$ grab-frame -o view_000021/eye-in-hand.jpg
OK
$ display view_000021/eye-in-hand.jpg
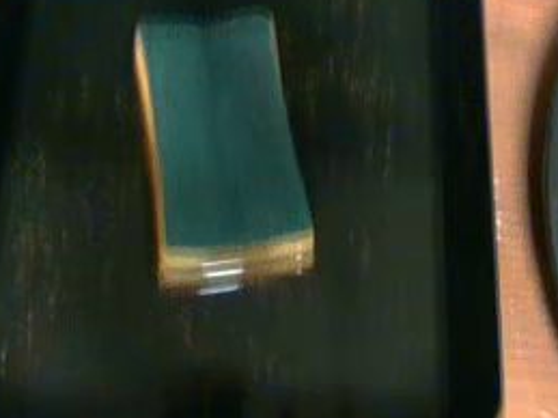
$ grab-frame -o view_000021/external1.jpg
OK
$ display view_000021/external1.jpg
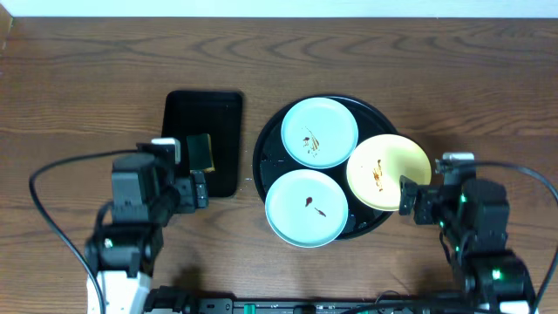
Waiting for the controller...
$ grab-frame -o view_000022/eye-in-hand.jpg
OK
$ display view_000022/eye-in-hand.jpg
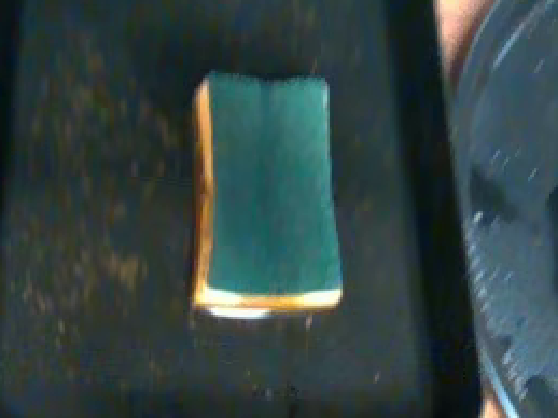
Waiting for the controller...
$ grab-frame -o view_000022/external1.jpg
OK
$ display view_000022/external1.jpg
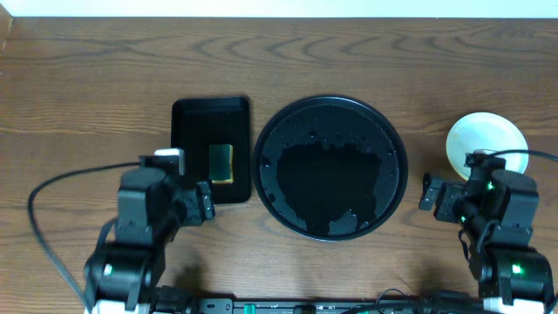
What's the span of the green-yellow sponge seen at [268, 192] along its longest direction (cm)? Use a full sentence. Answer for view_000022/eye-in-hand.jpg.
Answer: From one end to the other, the green-yellow sponge seen at [268, 192] is roughly 9.5 cm.
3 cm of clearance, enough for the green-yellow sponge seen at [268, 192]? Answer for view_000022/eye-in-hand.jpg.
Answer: No.
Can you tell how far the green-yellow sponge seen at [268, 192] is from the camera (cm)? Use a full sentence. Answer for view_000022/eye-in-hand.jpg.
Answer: The estimated depth of the green-yellow sponge seen at [268, 192] from the camera is 27.1 cm.
